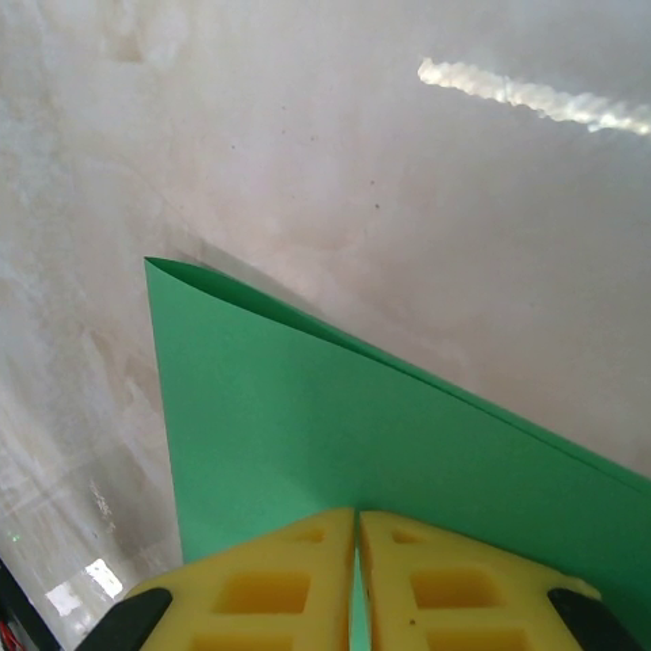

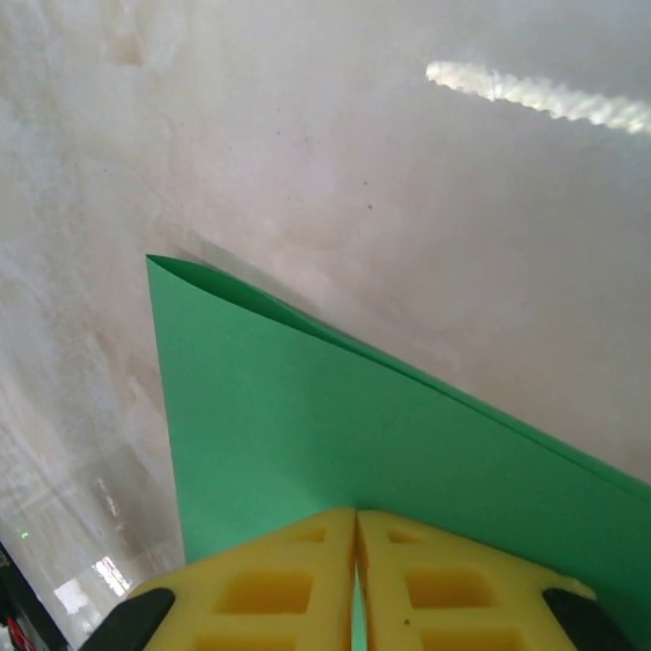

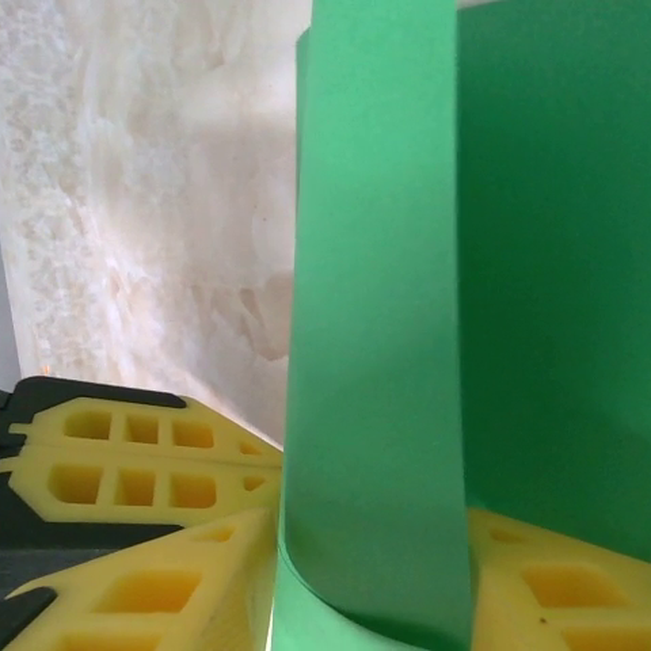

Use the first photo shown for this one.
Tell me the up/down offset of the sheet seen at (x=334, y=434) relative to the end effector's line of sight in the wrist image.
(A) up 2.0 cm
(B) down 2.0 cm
A

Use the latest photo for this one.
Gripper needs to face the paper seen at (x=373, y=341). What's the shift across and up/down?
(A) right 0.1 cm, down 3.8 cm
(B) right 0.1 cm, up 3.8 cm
B

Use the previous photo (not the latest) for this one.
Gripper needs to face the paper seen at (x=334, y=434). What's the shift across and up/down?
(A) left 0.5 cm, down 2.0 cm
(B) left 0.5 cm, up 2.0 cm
B

